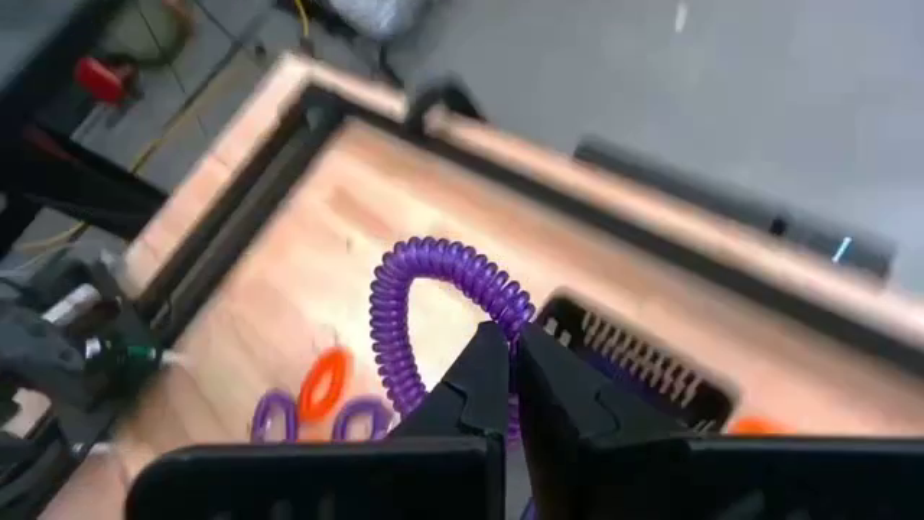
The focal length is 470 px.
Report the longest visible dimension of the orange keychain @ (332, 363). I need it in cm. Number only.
6.1
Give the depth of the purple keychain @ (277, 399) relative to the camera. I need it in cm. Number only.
39.9
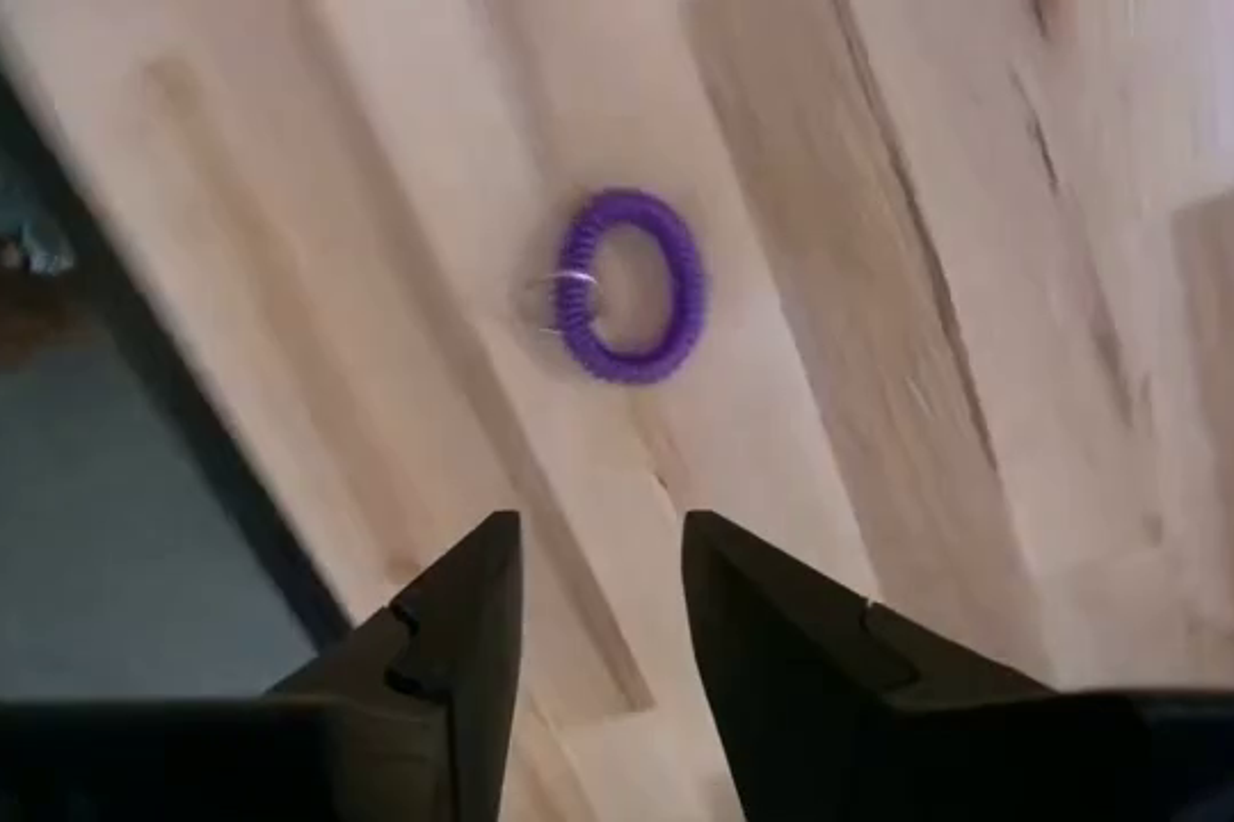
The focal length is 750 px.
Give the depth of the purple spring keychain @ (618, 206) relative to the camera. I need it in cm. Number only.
21.2
